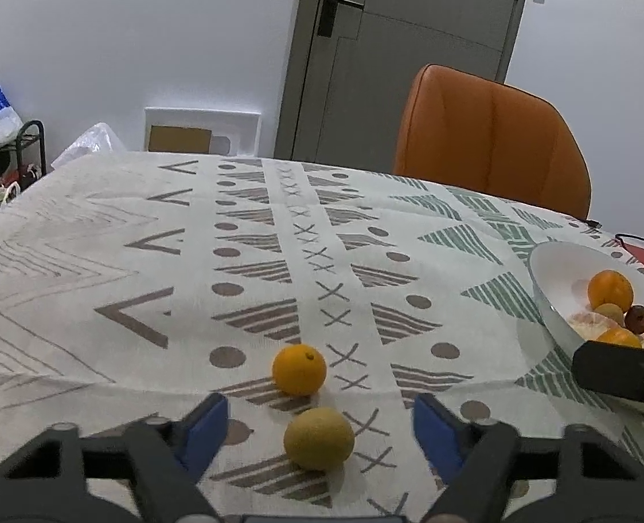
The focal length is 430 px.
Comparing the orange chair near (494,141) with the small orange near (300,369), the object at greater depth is the orange chair.
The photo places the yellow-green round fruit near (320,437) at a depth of 155 mm.
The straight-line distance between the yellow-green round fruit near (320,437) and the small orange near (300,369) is 41 mm.
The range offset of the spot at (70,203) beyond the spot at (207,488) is 187 mm.
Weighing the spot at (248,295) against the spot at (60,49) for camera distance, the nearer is the spot at (248,295).
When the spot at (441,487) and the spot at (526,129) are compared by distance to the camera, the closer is the spot at (441,487).
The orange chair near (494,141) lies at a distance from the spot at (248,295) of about 729 mm.
